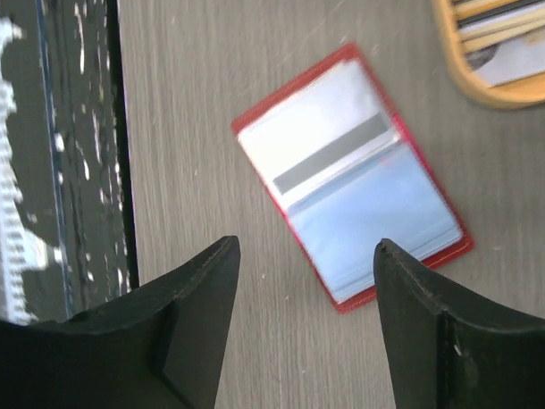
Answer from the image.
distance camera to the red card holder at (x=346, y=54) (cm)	26
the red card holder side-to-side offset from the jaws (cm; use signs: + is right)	3
